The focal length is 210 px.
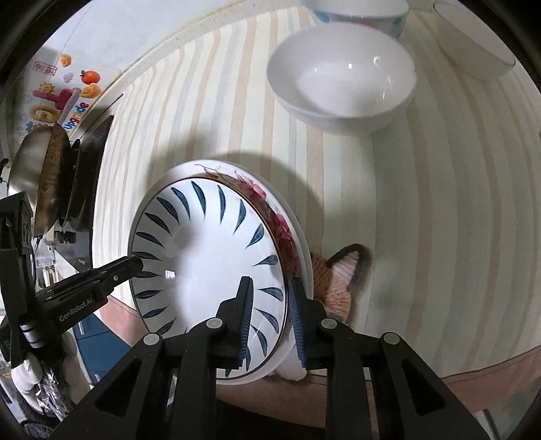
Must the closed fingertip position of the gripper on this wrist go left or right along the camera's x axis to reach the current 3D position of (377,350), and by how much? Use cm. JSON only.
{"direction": "right", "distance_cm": 4.1}

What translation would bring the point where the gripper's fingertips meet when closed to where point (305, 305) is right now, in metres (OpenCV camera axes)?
(0.015, -0.002, -0.037)

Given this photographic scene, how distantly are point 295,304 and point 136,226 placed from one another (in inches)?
6.64

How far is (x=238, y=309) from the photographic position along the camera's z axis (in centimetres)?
8.9

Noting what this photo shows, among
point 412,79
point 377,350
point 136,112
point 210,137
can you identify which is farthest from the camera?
point 136,112

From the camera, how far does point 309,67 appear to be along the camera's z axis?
6.46 inches

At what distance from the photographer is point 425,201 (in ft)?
0.425

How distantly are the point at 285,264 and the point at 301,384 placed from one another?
0.435 ft

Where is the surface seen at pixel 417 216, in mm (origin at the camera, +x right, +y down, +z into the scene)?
(115, -12, 132)

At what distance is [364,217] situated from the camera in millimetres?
149

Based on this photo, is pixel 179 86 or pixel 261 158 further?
pixel 179 86

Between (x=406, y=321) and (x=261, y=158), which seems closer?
(x=406, y=321)

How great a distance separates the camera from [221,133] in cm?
20.0

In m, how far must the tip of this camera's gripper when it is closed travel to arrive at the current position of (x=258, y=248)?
0.040

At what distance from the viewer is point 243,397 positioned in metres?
0.183

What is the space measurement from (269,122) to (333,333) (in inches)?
7.16

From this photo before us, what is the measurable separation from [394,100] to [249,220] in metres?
0.169

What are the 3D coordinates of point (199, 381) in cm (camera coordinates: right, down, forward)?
(-2.1, 4.4, 4.7)

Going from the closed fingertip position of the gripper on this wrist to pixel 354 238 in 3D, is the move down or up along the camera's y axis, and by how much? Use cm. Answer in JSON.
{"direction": "up", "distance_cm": 3.1}

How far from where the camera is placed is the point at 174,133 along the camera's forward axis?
0.752 feet

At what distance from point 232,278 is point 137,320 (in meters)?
0.208

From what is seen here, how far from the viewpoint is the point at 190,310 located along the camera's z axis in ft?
0.633

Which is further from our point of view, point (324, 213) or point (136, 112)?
point (136, 112)

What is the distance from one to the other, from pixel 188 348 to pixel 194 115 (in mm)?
250

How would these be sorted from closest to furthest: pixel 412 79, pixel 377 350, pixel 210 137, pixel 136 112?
pixel 377 350 → pixel 412 79 → pixel 210 137 → pixel 136 112

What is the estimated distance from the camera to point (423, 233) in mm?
130

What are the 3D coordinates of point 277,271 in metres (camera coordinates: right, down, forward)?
(0.005, 0.028, 0.140)
